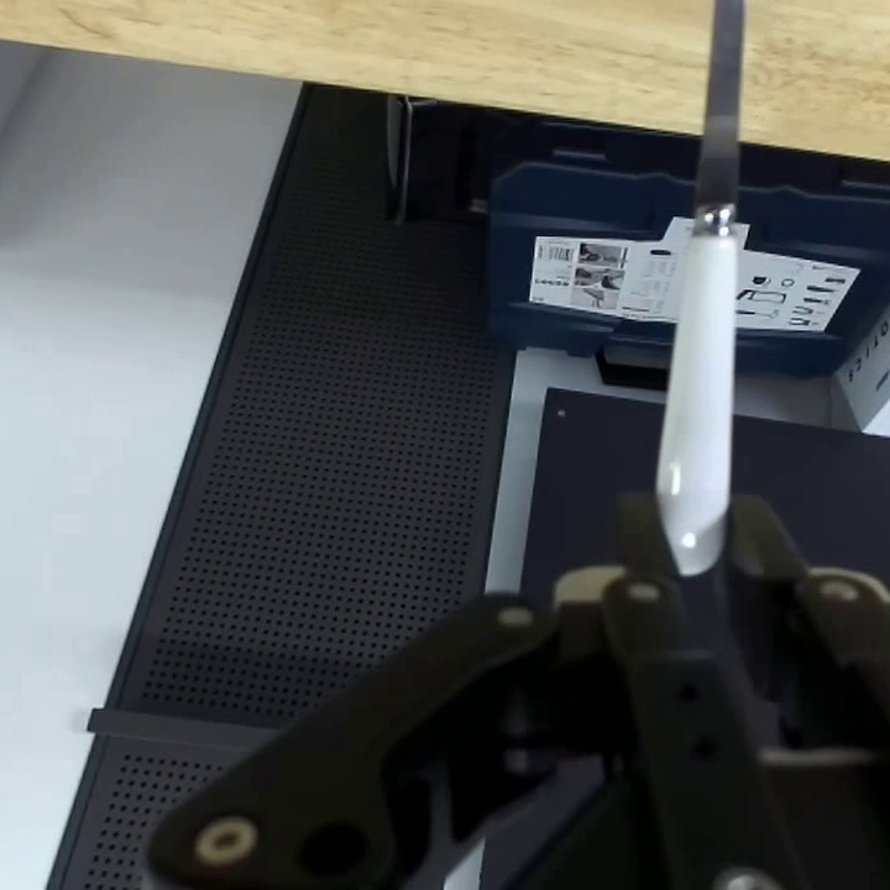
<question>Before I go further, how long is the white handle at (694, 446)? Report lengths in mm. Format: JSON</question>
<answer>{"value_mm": 59}</answer>
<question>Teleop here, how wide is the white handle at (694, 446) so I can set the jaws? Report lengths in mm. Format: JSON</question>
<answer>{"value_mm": 11}</answer>
